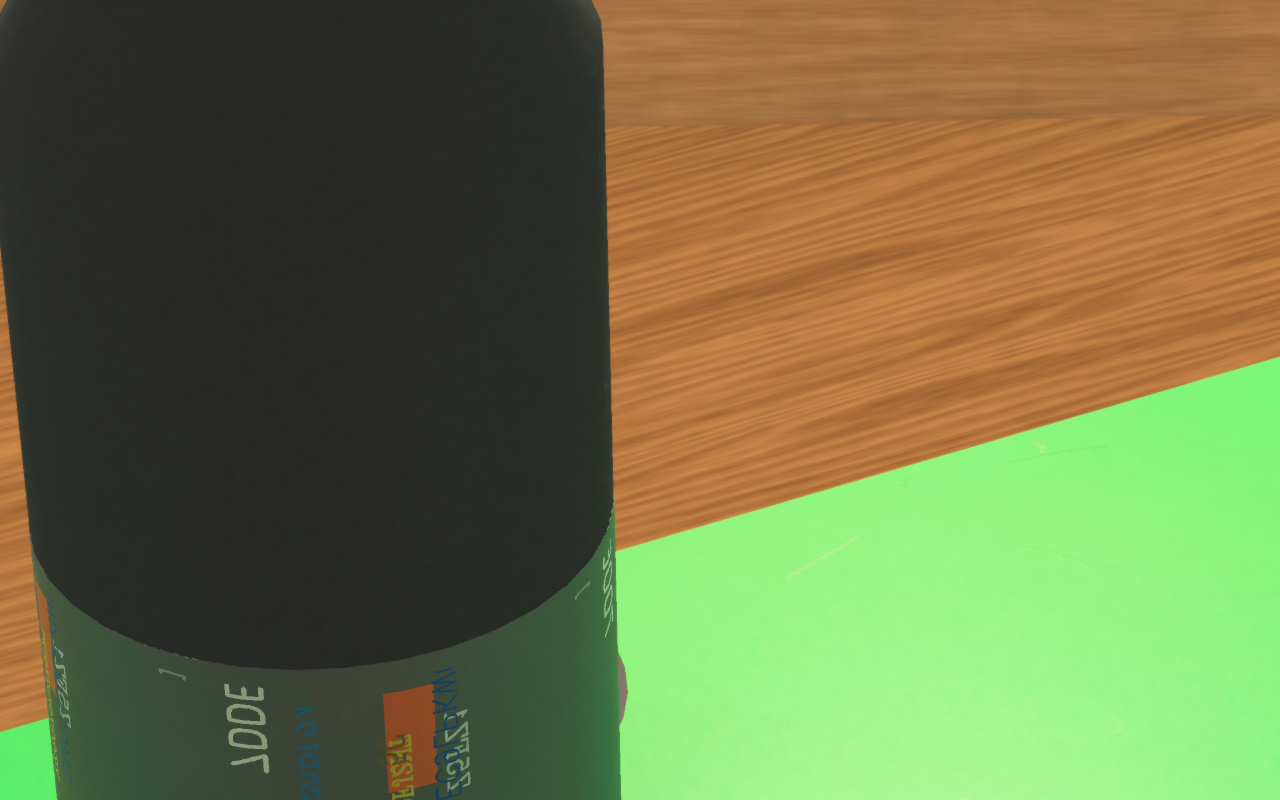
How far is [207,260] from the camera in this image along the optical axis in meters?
0.630

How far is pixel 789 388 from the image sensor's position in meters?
2.705

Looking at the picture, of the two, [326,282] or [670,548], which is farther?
[670,548]

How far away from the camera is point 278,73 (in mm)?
623

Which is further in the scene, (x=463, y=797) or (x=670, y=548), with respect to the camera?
(x=670, y=548)

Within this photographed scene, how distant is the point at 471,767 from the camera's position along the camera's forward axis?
68.3 centimetres

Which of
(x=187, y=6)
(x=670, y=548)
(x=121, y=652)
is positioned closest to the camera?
(x=187, y=6)

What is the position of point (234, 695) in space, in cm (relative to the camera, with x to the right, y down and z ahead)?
(-5.8, 4.2, 66.9)

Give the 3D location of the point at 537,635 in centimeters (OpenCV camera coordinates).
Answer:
(-1.5, 3.4, 68.0)

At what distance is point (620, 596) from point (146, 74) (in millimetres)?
341

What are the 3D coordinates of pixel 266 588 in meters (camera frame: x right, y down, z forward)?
(-0.053, 0.027, 0.658)

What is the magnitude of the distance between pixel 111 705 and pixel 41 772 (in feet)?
0.743

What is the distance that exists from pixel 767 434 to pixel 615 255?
222mm

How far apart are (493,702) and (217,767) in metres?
0.041

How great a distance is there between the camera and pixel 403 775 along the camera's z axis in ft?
2.223

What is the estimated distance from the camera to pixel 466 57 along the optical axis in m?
0.631

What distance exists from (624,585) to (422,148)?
0.336 meters

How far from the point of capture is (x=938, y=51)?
2.946 metres

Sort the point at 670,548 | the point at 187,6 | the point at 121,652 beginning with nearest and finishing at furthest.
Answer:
1. the point at 187,6
2. the point at 121,652
3. the point at 670,548

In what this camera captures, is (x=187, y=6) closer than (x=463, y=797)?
Yes

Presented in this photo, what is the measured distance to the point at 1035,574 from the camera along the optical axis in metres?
0.956

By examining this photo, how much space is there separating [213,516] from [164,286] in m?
0.037

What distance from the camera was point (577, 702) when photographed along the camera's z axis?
2.283 feet
